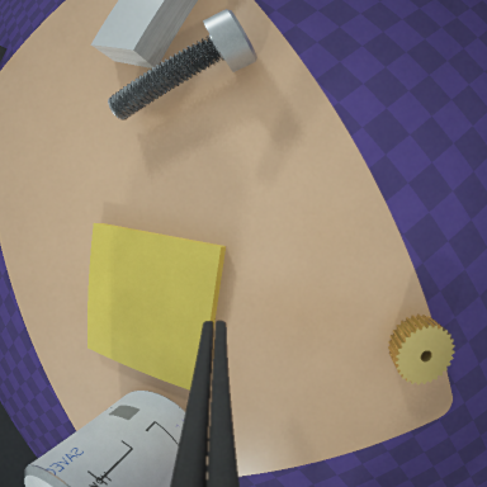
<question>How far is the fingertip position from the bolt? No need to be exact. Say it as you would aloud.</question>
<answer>fourteen centimetres</answer>
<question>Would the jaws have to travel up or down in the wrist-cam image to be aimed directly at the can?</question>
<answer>down</answer>
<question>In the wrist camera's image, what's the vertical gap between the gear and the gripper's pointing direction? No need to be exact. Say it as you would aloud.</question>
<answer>one centimetre down</answer>
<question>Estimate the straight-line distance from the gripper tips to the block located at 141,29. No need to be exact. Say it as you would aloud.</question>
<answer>eighteen centimetres</answer>
